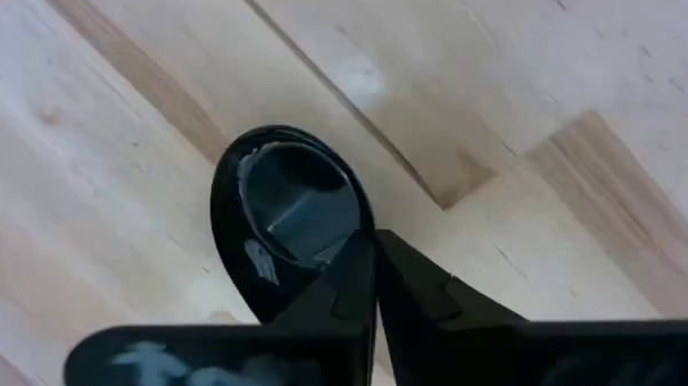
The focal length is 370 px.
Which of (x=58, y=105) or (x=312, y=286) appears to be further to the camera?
(x=58, y=105)

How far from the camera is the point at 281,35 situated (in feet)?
0.311

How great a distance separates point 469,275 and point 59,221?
15.0 centimetres

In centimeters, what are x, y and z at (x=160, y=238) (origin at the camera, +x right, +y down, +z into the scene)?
(-6.5, 1.6, 13.3)

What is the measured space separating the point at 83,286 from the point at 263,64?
0.126 m

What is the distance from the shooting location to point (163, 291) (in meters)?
0.143

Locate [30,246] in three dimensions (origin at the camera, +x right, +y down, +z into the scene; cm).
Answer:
(-12.9, 2.2, 15.2)

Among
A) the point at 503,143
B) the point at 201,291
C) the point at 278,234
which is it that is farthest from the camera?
the point at 201,291

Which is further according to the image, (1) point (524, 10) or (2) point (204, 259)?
(2) point (204, 259)

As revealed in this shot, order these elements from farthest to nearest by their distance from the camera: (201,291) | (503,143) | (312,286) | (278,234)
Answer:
(201,291) → (278,234) → (503,143) → (312,286)

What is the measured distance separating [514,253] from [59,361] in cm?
21.1

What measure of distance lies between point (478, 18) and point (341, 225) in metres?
0.064

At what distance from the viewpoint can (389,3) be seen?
8.6 cm

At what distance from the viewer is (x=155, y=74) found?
10.8cm

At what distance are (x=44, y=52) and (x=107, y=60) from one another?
23mm

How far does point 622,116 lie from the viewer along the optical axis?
3.29 inches

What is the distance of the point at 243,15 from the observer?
0.095 m

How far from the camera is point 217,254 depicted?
5.09 inches

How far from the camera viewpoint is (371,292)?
7.2 cm

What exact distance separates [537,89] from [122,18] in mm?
112

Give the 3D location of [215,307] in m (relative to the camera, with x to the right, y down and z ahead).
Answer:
(-0.048, 0.043, 0.140)

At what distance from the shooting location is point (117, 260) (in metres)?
0.143

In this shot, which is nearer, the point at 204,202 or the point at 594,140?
the point at 594,140
